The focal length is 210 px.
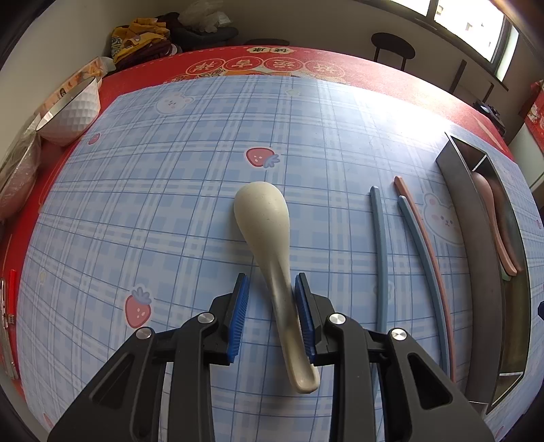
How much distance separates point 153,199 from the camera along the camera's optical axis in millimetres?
158

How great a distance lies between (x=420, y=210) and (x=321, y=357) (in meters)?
0.159

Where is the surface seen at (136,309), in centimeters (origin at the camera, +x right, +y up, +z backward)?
(-9.5, -5.9, -11.8)

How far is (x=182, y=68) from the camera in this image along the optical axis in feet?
0.966

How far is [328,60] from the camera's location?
1.005 feet

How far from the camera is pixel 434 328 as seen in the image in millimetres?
108

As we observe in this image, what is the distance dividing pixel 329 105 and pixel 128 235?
254mm

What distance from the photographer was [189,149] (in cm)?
18.3

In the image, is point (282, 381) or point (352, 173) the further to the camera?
point (352, 173)

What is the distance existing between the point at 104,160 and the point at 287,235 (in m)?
0.235

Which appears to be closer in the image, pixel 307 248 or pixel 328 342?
pixel 328 342

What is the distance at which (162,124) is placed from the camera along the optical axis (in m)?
0.205

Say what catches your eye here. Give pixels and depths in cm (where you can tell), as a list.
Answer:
- red cloth (238, 65): 28.4 cm
- blue checked tabletop (170, 211): 15.2 cm
- cream-white plastic soup spoon (264, 235): 12.4 cm
- long shiny metal tray (475, 218)
- pink chopstick (419, 221): 14.1 cm

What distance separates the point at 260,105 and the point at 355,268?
0.201 meters

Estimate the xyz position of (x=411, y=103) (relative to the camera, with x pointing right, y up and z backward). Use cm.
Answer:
(23.7, 20.4, -24.5)

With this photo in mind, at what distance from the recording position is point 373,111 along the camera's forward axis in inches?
8.63

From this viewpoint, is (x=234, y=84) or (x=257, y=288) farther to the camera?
(x=234, y=84)

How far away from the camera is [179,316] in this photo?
11.8cm
